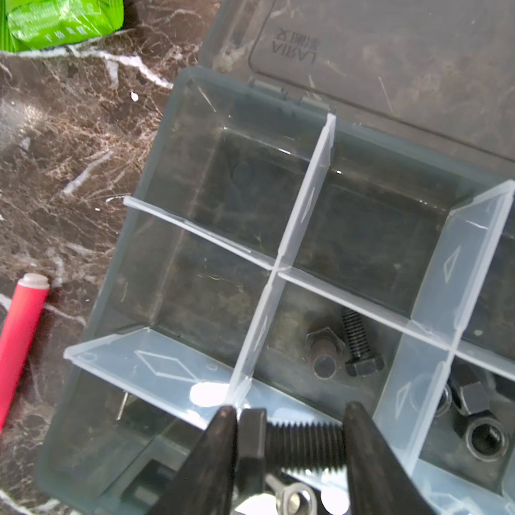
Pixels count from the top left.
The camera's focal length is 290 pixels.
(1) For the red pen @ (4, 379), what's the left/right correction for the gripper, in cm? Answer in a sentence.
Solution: In the left-right direction, the red pen @ (4, 379) is displaced from the claw by 17.8 centimeters to the left.
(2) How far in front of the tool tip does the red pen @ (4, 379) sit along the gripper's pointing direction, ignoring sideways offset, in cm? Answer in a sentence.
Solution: The approach-axis offset between the TCP and the red pen @ (4, 379) is 6.9 centimeters.
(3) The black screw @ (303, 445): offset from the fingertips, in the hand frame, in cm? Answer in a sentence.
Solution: Reaching the black screw @ (303, 445) means the fingers travel 0.4 centimeters to the right, 0.0 centimeters down and 0.8 centimeters back.
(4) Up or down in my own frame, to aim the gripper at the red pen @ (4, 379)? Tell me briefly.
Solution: Move the gripper down.
